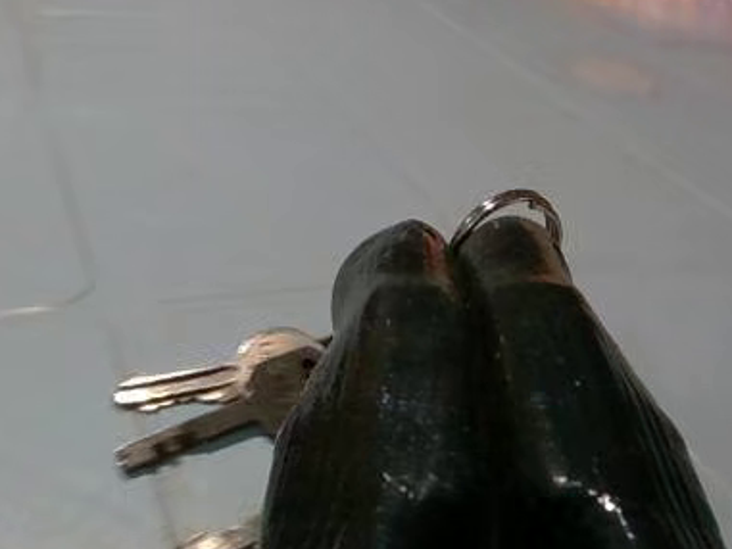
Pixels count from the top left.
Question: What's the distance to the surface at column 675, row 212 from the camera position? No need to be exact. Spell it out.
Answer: twenty-seven centimetres

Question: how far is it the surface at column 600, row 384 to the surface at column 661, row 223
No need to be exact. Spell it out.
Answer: twenty-one centimetres

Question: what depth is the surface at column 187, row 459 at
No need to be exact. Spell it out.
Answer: sixteen centimetres

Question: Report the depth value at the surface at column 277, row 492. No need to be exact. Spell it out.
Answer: six centimetres

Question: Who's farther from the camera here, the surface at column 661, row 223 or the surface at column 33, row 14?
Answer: the surface at column 33, row 14

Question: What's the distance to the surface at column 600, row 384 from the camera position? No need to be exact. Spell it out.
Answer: six centimetres

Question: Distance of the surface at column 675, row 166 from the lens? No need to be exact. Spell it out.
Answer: thirty centimetres

